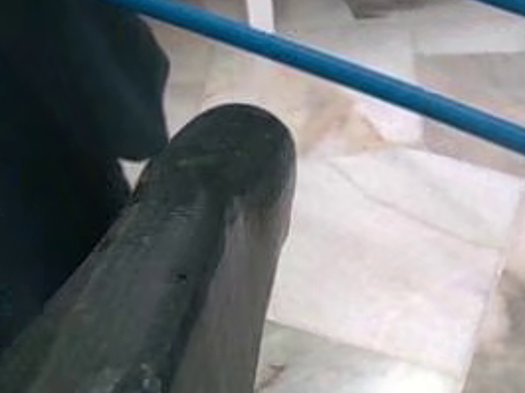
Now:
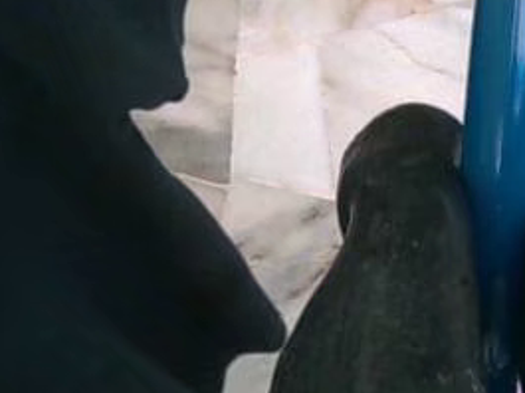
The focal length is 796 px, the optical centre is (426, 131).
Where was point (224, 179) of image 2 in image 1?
hidden
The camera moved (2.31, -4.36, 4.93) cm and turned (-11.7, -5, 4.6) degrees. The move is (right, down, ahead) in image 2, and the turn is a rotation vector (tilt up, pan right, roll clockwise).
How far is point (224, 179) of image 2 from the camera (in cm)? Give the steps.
Match in image 1: hidden, so can't triangulate
Estimated depth ≈ 93.0 cm
